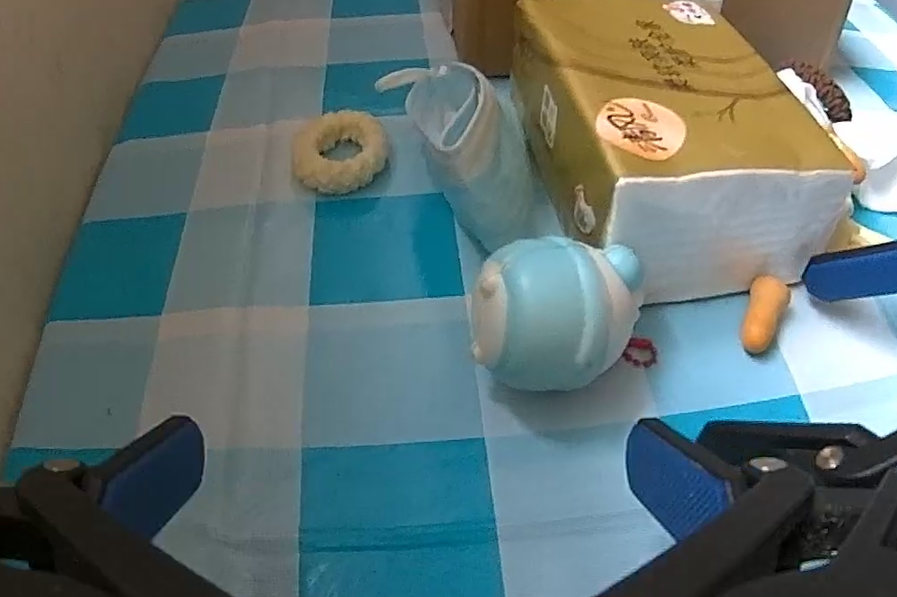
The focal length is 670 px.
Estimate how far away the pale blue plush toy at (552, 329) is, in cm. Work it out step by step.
True size ≈ 4.4 cm
Edge pixels: (545, 390), (563, 237)
Apparent size = √((563 − 545)² + (390 − 237)²) = 154 px
Depth = focal length × true size / apparent size = 670 × 4.4 / 154 = 19.1 cm
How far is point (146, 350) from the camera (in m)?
0.225
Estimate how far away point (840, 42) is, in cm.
38.4
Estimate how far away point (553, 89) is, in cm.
24.0
